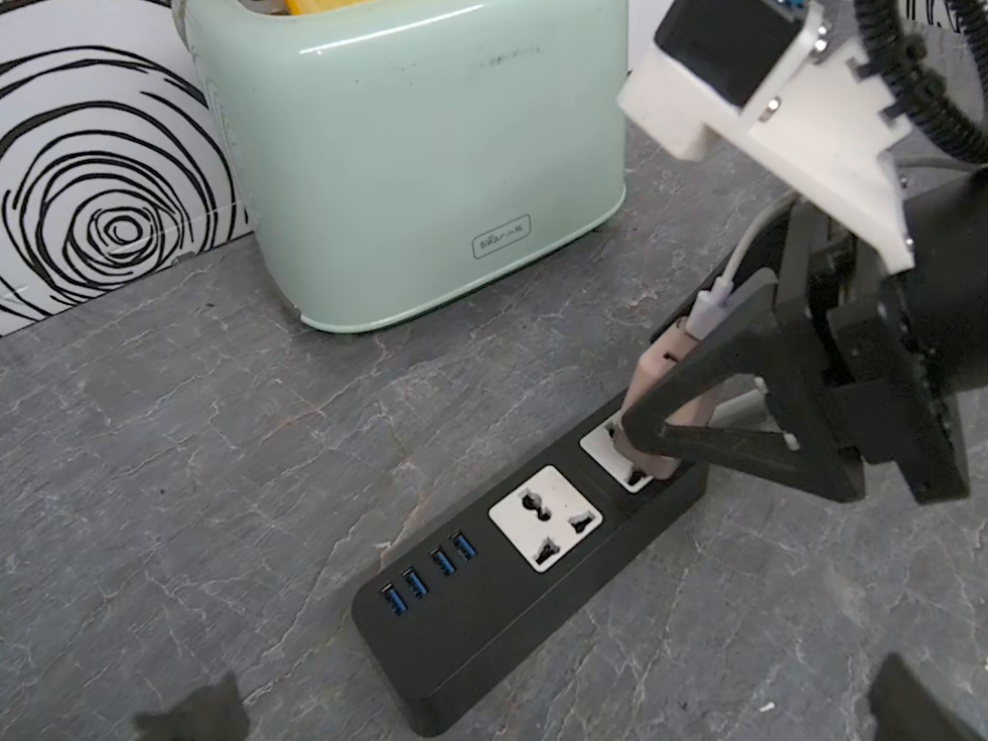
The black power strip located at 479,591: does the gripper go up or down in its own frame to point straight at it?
Down
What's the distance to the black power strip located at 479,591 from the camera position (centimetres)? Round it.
About 25cm
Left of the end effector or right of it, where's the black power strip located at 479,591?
Left
